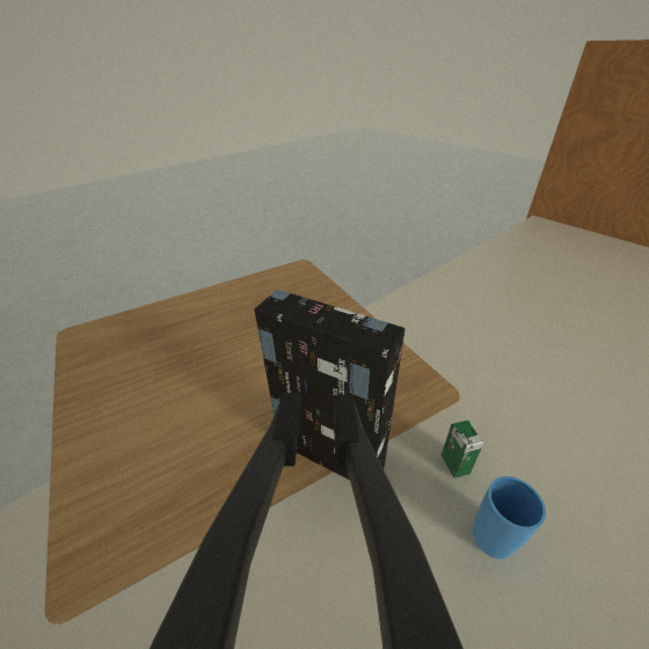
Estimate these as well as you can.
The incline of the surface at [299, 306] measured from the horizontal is 0°.
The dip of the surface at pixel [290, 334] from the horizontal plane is 90°.
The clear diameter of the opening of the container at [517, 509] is 3.3cm.
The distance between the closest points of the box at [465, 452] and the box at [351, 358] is 5.6cm.
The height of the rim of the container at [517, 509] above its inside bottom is 5.5cm.
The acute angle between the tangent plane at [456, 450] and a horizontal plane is 90°.
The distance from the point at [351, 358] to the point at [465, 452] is 14.8cm.
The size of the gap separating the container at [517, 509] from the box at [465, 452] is 3.3cm.
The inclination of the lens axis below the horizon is 39°.
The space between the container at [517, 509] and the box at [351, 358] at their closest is 8.0cm.
